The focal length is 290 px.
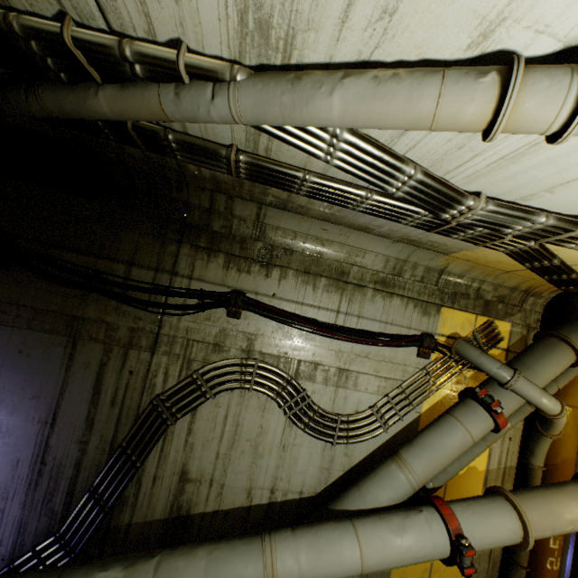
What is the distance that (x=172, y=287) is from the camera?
3979mm

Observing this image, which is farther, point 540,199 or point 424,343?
point 424,343

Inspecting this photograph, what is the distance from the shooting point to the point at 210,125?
2.27 meters

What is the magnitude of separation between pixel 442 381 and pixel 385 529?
2240 millimetres

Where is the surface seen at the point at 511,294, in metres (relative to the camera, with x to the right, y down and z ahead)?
(3.70, 0.10, 4.81)

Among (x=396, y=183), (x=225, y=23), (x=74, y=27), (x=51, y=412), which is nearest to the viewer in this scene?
(x=225, y=23)

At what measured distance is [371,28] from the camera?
1.25 m

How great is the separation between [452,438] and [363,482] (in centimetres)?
133

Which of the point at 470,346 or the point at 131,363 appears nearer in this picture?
the point at 131,363

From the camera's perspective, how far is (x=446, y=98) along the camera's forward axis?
125cm

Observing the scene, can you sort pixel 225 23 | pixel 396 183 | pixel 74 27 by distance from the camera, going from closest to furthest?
pixel 225 23, pixel 74 27, pixel 396 183

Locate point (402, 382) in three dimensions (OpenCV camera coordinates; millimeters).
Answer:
(1769, 1459, 4512)

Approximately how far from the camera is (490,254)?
3.79 metres

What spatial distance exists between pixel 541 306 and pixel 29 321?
7.74m

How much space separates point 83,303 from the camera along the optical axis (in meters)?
3.84

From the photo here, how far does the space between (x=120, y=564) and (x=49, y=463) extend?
169 centimetres

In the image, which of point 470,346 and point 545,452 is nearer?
point 470,346

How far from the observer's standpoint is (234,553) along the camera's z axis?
119 inches

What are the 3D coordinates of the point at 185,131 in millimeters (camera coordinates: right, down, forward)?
(-870, -1326, 2432)

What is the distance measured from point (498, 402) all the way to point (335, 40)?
4384 mm

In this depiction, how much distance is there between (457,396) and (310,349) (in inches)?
101

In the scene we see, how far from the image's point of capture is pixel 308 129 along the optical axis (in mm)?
1809

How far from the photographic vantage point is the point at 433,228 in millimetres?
3037
